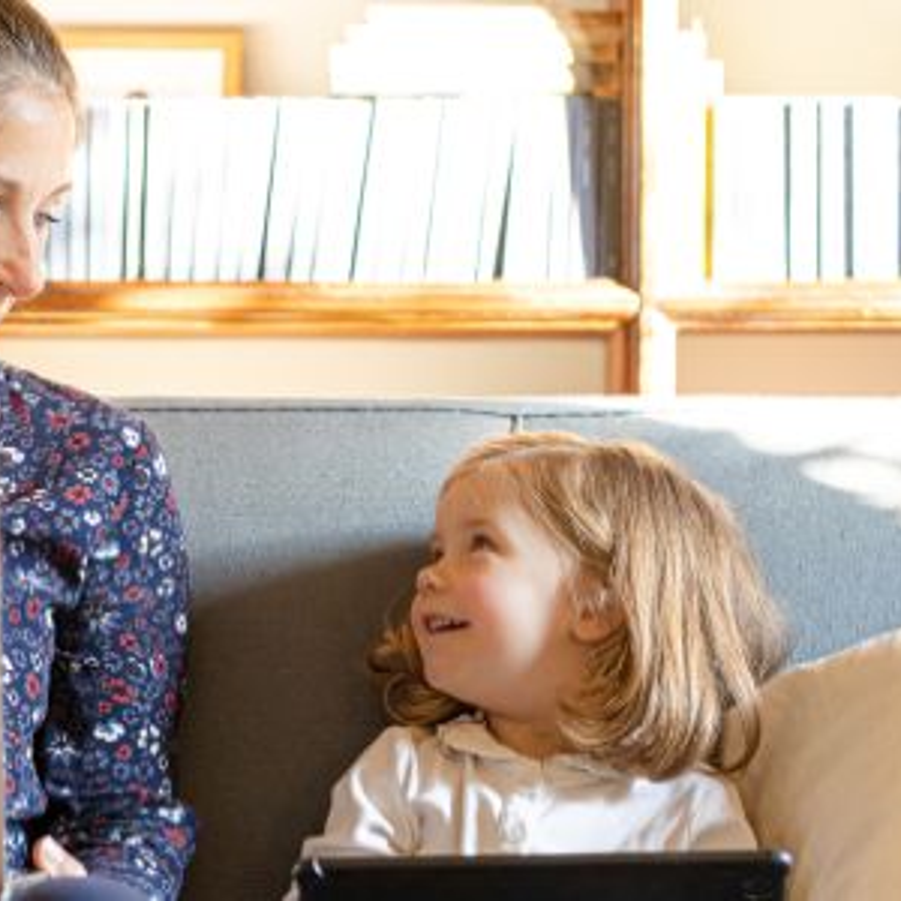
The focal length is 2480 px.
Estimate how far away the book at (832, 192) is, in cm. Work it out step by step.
Edge pixels: (834, 104), (834, 280)
True size ≈ 17.5 cm
Size in the image = 280 - 104 = 176 px
Distance from the camera = focal length × true size / size in the image = 2480 × 17.5 / 176 = 246.6 cm
